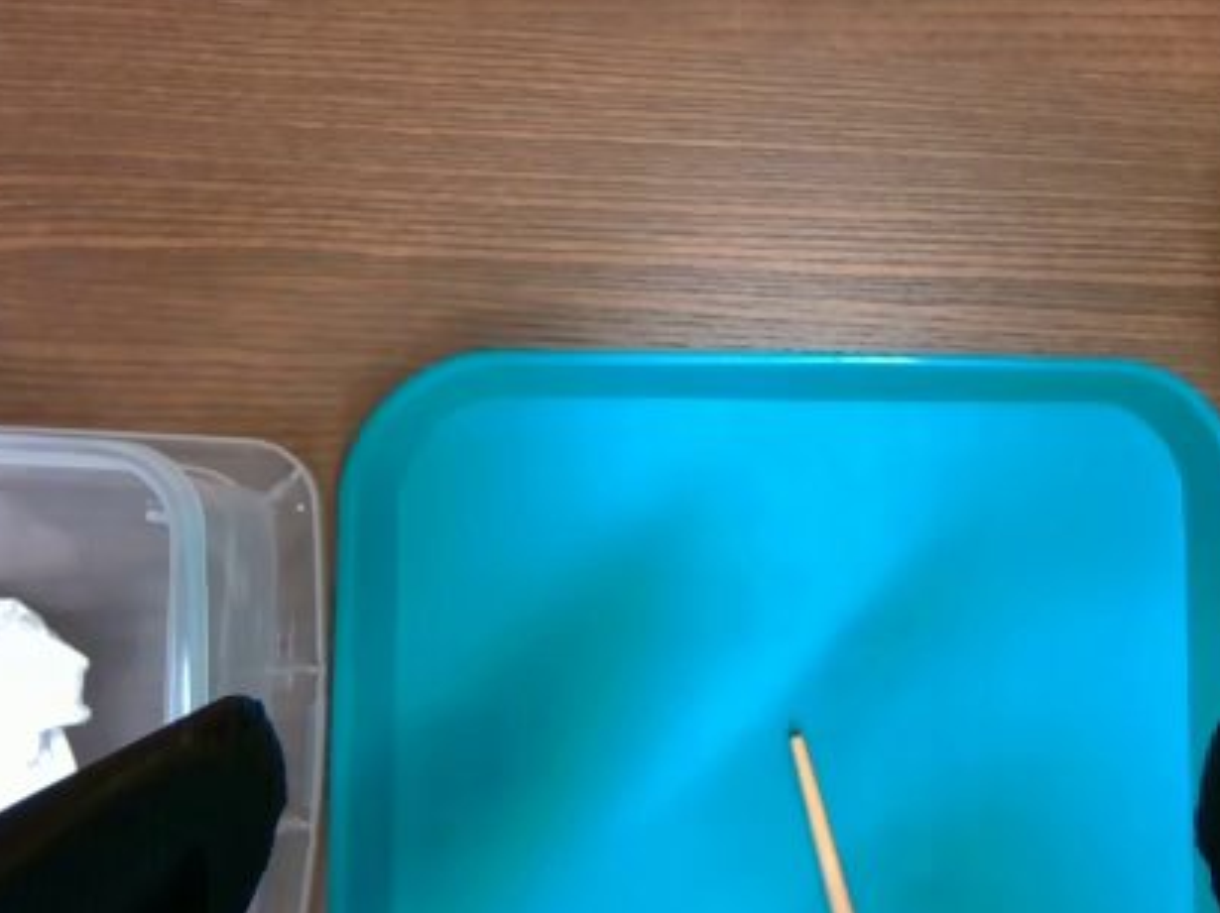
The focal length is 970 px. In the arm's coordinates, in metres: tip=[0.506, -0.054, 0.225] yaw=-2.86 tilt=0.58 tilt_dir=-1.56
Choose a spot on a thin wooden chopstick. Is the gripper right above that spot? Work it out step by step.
Thin wooden chopstick: at (795, 739)
Spot straight below the gripper: (618, 576)
Error right in the picture ≈ 0.059 m
Error up in the picture ≈ -0.052 m
Picture right, in the arm's axes = (cos(yaw), sin(yaw)) = (cos(-2.86), sin(-2.86)) = (-0.961, -0.278)
Picture up, in the arm's axes = (-sin(yaw), cos(yaw)) = (0.278, -0.961)
Move = error right × picture right + error up × picture up = 0.059 × (-0.961, -0.278) + (-0.052) × (0.278, -0.961) = (-0.071, 0.034) m
Goal = tip + move = (0.506, -0.054) + (-0.071, 0.034) = (0.435, -0.020) m
Length of the move = √((-0.071)² + 0.034²) = 0.079 m
Lined up (within 0.02 m)? 0.079 ≥ 0.02, so no
